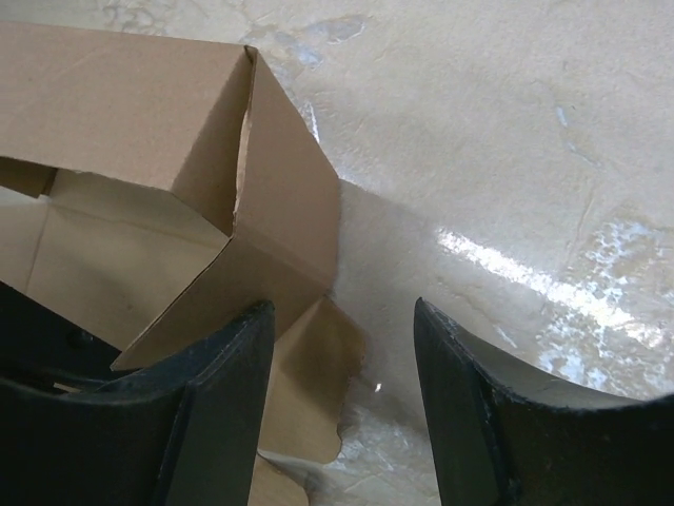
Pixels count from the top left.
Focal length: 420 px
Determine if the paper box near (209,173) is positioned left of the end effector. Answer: yep
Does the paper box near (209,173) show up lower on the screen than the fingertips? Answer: nope
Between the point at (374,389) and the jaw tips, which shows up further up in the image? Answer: the jaw tips
